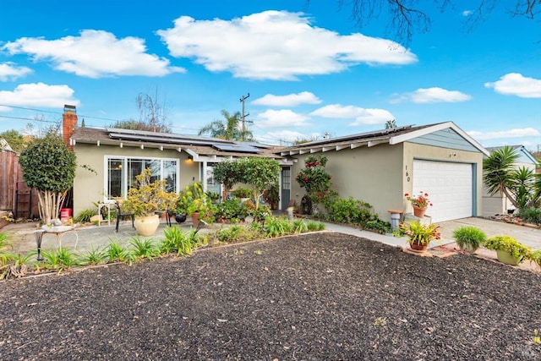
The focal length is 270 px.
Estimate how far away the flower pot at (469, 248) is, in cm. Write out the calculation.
Endpoints: (460, 247), (475, 252)
Physical size ~ 34.0 cm
Apparent size = sqrt((475 - 460)**2 + (252 - 247)**2) = 16 px
Distance from the camera = focal length * physical size / apparent size = 270 * 34.0 / 16 = 573.8 cm
